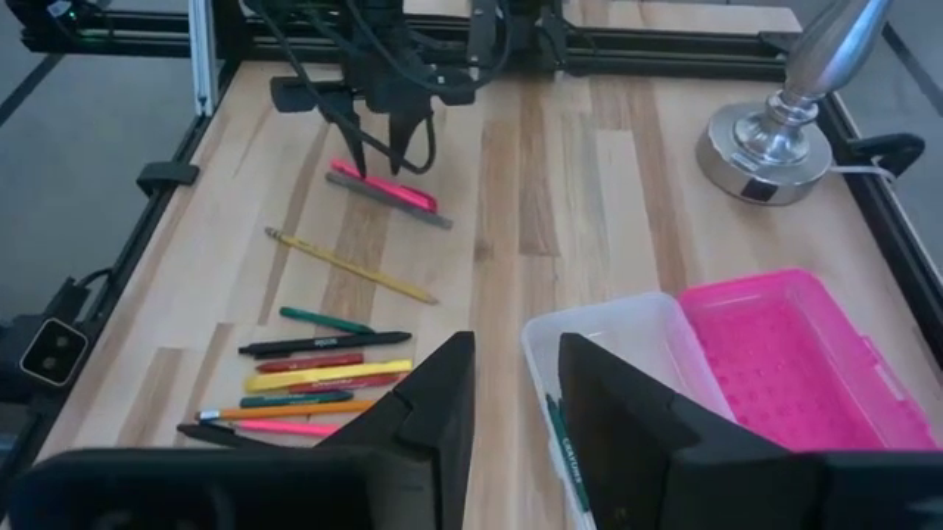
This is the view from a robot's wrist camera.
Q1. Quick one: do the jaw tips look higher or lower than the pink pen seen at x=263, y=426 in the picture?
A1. Higher

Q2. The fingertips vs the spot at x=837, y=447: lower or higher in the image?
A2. Higher

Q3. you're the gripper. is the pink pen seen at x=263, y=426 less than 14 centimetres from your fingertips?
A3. No

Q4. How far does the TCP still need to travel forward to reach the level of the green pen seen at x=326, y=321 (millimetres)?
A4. 277 millimetres

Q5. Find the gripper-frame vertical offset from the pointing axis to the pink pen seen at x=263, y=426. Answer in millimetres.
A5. Down: 187 millimetres

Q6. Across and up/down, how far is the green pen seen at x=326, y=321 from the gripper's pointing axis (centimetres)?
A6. Left: 13.9 centimetres, down: 13.3 centimetres

